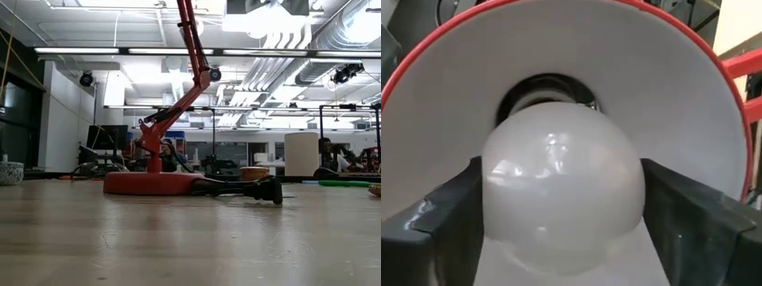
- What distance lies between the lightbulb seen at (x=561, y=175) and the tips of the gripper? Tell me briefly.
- The Euclidean distance from the gripper fingertips to the lightbulb seen at (x=561, y=175) is 2.5cm.
